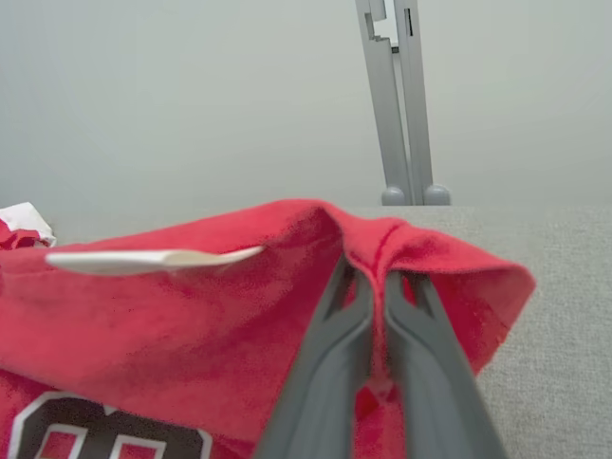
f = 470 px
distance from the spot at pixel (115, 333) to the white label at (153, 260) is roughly 4.2 centimeters
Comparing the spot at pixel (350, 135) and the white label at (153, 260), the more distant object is the spot at pixel (350, 135).
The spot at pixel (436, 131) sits 65.3 centimeters from the camera.
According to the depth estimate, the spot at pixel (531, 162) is 62.2 centimeters from the camera.
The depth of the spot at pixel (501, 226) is 36.1 centimeters.
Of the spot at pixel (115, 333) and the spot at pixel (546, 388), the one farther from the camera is the spot at pixel (546, 388).
